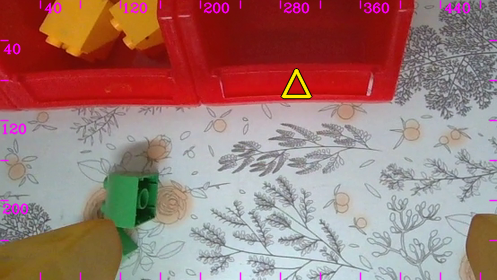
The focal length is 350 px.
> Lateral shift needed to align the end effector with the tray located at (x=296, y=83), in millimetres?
4 millimeters to the right
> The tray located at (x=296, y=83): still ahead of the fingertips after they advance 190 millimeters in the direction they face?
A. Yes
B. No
B
